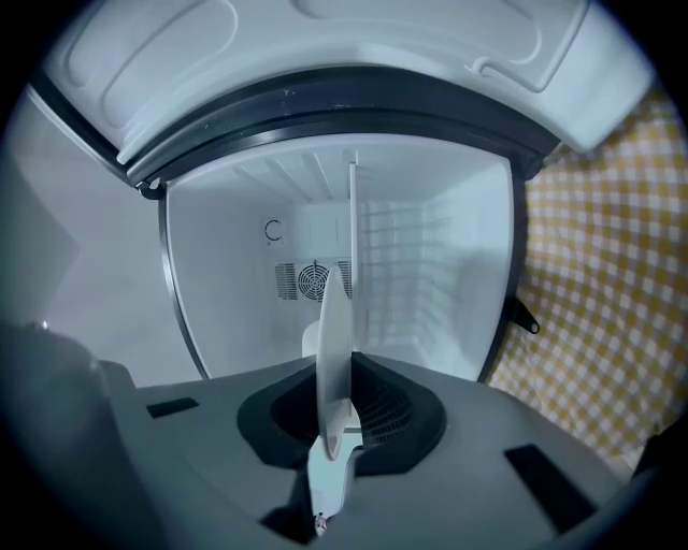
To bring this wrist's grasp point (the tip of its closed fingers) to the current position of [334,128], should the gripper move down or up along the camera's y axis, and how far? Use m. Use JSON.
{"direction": "up", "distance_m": 0.179}

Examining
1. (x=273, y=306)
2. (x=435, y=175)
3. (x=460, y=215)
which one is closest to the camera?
(x=435, y=175)

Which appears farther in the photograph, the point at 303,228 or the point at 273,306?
the point at 273,306

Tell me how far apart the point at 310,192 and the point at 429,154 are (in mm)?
189

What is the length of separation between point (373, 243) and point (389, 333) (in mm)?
224

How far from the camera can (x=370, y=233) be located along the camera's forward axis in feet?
1.095

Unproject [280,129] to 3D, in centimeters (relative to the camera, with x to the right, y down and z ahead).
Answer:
(-5.5, -12.5, 10.7)

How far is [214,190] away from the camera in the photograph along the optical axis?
0.174 meters

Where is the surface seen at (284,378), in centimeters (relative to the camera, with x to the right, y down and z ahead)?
(-2.8, 4.9, 6.7)

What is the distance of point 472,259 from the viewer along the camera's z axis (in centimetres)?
19.4

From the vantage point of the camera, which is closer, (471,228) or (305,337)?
(305,337)

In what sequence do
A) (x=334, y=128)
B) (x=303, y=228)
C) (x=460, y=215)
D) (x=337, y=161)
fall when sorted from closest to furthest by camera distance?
1. (x=334, y=128)
2. (x=337, y=161)
3. (x=460, y=215)
4. (x=303, y=228)

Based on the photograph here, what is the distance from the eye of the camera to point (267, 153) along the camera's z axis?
124mm

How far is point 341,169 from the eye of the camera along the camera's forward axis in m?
0.170

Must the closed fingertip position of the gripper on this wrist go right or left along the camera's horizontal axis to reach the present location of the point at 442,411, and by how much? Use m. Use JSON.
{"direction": "right", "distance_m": 0.042}

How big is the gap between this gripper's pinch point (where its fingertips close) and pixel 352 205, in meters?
0.142

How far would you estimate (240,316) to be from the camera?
282 millimetres

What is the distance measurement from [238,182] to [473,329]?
1.229 ft

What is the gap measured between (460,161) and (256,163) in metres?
0.212

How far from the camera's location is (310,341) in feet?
0.418

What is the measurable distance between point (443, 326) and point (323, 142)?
1.094ft

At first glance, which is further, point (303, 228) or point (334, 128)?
point (303, 228)

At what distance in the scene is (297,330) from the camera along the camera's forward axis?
395mm

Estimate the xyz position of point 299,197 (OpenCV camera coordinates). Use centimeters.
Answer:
(-7.9, -13.9, 26.9)

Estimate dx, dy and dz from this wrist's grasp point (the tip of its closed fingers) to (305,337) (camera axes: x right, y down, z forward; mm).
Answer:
(-25, 0, 24)

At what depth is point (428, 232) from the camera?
31.1 cm
